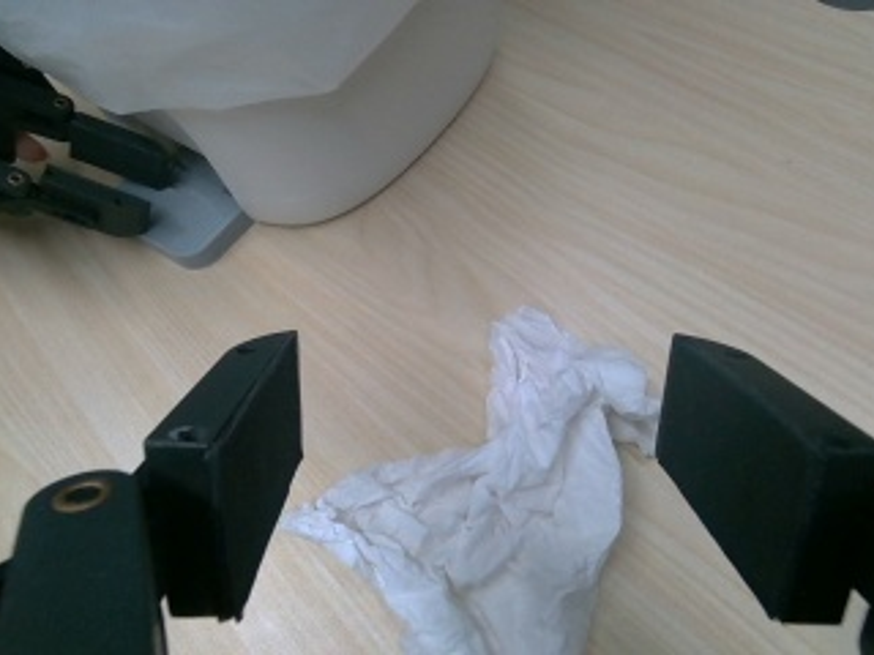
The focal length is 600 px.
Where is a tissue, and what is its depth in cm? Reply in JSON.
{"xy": [514, 478], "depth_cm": 19.4}
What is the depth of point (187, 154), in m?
0.284
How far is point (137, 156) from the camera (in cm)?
26.5
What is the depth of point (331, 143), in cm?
23.0
